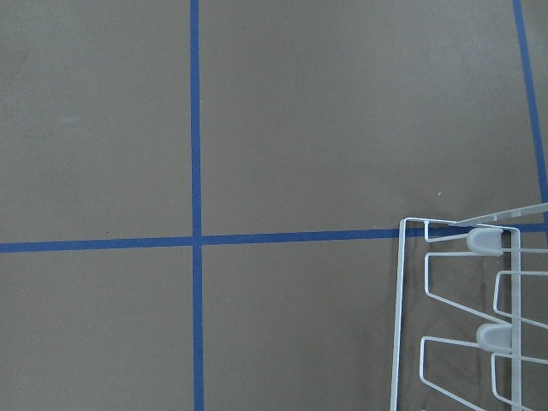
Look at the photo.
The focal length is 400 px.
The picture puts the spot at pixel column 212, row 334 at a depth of 426 mm.
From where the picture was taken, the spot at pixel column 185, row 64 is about 469 mm away.
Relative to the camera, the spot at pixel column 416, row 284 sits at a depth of 441 mm.
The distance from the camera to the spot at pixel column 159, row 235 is 439 mm.
